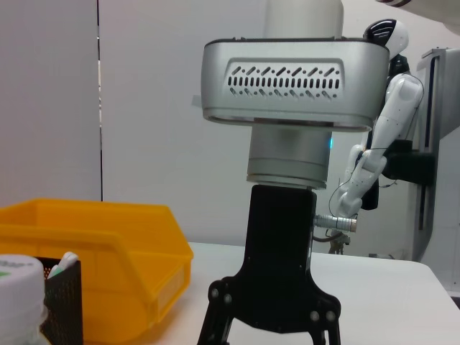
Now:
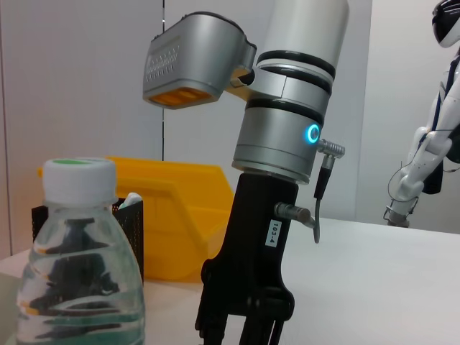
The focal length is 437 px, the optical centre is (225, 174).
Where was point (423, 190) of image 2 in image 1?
[362, 206]
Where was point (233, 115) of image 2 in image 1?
[178, 144]
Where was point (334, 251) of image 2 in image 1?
hidden
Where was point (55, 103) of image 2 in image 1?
out of view
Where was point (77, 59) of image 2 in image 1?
[0, 89]
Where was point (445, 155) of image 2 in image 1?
[381, 172]
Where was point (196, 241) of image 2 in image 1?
[144, 300]
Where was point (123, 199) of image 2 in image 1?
[57, 260]
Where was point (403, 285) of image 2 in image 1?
[366, 328]
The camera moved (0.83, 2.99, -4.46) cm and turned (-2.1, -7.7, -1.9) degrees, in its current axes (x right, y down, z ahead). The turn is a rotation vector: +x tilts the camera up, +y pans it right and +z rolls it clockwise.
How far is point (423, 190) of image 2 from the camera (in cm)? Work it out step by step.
In image 1: (362, 206)
Lens distortion: small
Corrected for the turn = (362, 206) rotated by (2.1, 7.7, 1.9) degrees = (428, 197)
Parallax in y = 197 - 190 = 7 px, too small to triangulate
Depth ~ 197.2 cm
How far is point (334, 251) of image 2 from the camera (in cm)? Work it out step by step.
In image 1: hidden, so can't triangulate
Depth ~ 63.4 cm
